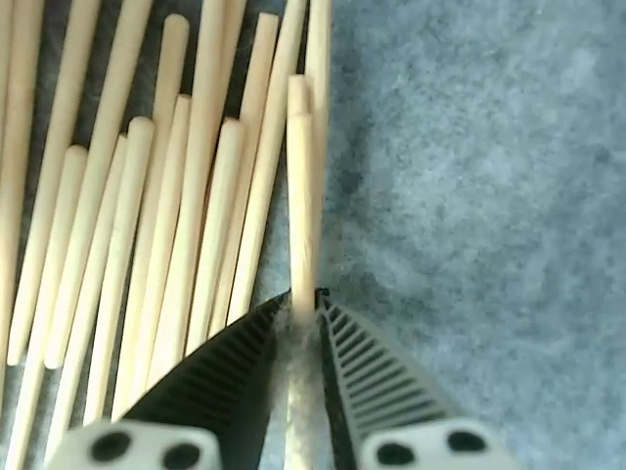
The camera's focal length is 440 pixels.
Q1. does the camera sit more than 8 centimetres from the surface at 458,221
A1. yes

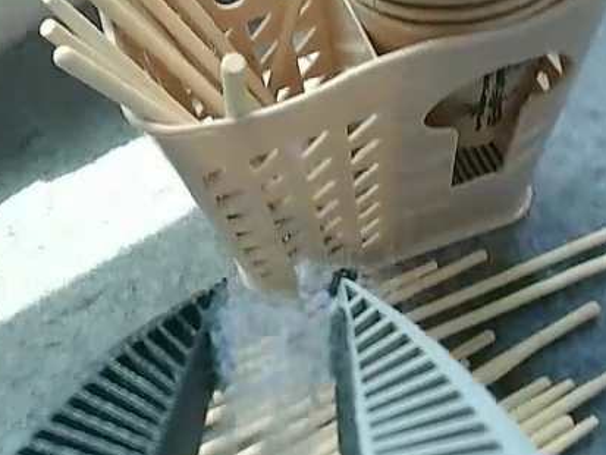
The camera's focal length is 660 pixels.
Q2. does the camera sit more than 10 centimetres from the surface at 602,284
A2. yes

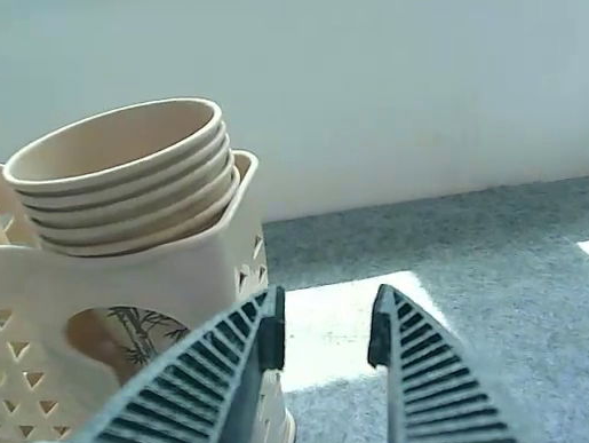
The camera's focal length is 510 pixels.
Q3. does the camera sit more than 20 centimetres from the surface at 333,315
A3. yes

